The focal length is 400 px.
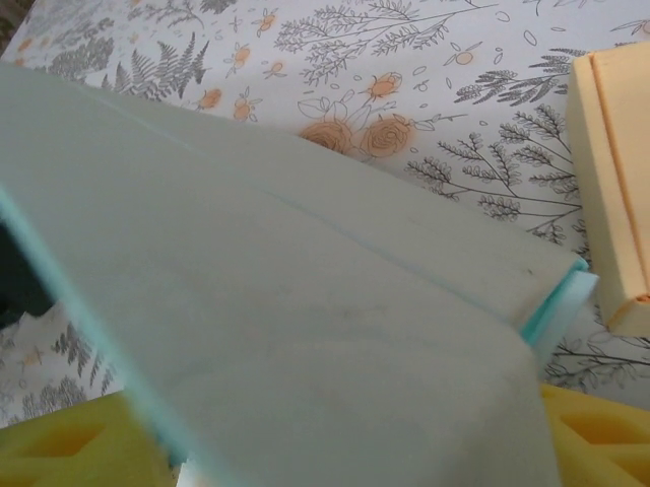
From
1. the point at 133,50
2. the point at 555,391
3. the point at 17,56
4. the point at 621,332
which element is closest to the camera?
the point at 555,391

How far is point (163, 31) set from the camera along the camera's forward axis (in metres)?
0.373

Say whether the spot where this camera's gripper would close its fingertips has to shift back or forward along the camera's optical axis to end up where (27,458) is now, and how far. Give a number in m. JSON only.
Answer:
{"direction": "back", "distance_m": 0.034}

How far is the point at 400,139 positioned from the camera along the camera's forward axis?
223mm

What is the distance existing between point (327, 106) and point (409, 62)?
0.057 meters

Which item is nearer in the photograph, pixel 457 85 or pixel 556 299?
pixel 556 299

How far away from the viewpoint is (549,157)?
187mm

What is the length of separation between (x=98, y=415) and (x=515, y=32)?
0.258 metres

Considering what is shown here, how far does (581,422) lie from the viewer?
0.232 feet

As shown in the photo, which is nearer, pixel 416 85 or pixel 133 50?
pixel 416 85

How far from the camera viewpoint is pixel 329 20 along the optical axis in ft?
0.939

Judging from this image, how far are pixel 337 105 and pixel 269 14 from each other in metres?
0.129

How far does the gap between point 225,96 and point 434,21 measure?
155 millimetres

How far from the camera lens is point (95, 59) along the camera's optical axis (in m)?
0.405

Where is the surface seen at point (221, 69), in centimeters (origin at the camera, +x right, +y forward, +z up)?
(-8.4, 31.3, 13.8)

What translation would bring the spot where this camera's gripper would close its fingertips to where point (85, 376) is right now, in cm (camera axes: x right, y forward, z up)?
(-15.2, 15.1, -4.8)

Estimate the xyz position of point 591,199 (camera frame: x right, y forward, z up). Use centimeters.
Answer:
(10.1, 15.1, 1.7)

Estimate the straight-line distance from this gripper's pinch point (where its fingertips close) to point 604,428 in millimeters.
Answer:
54

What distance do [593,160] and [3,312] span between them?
8.41 inches

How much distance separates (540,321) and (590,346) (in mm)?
51

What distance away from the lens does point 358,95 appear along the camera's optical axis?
9.74 inches

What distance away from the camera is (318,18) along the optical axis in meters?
0.292

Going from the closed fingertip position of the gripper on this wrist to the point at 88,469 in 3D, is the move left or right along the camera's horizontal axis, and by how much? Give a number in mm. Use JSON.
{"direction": "left", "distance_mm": 35}

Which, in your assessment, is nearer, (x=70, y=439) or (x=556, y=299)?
(x=70, y=439)

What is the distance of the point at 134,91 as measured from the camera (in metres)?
0.351

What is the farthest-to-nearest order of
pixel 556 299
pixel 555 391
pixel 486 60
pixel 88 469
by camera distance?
pixel 486 60, pixel 556 299, pixel 555 391, pixel 88 469

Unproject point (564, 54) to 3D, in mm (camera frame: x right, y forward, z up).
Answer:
(123, 204, 99)
